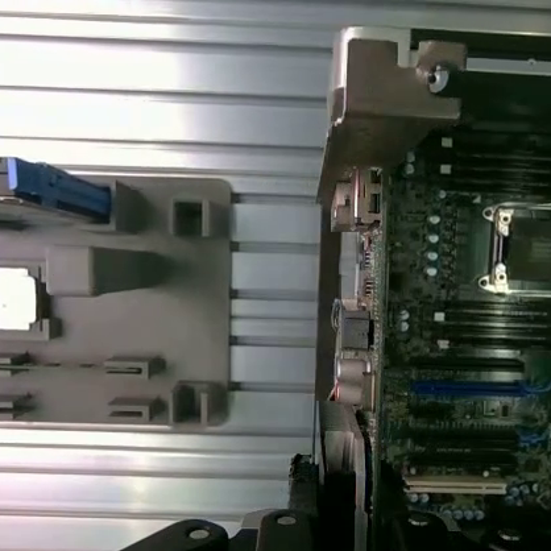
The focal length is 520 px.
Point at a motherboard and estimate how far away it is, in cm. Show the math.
Location: (538, 264)
Edge pixels: (522, 504), (550, 138)
Apparent size = √((550 - 522)² + (504 - 138)²) = 367 px
Physical size ≈ 30.5 cm
Depth = focal length · physical size / apparent size = 520 · 30.5 / 367 = 43.2 cm
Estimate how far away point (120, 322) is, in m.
0.44
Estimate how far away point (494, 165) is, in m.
0.41
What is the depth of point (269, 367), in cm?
44.9
